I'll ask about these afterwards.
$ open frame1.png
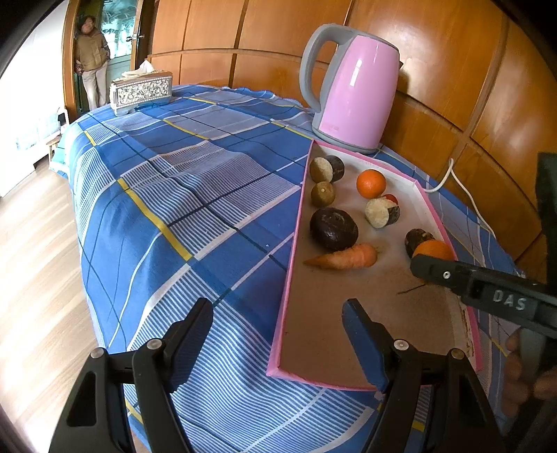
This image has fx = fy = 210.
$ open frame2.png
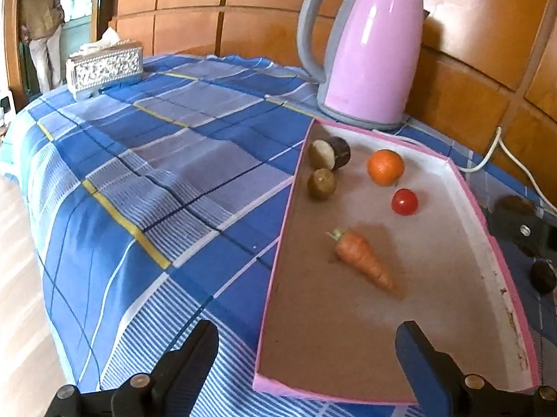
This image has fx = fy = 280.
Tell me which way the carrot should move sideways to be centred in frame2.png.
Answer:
left
